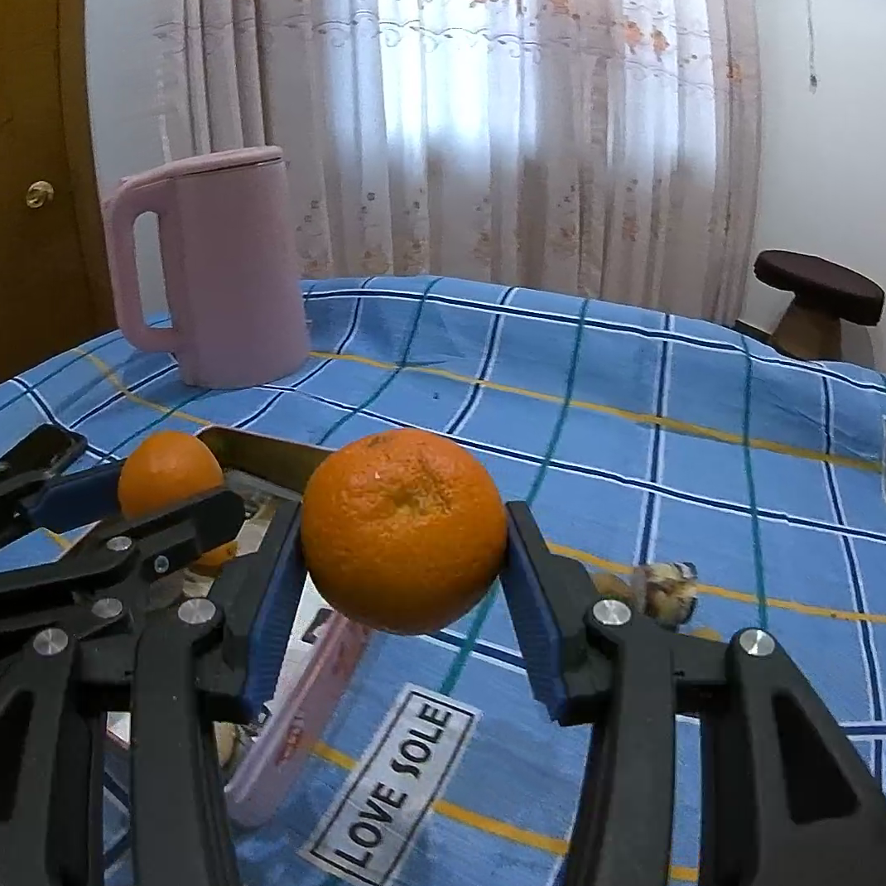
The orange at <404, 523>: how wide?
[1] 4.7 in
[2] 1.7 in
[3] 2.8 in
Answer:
2
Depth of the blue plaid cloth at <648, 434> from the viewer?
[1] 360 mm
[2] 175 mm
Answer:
1
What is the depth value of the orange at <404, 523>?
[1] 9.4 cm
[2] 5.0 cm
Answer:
1
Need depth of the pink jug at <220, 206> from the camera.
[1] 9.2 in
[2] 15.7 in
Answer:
2
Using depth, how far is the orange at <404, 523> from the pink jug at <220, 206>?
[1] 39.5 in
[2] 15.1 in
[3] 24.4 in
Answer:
2
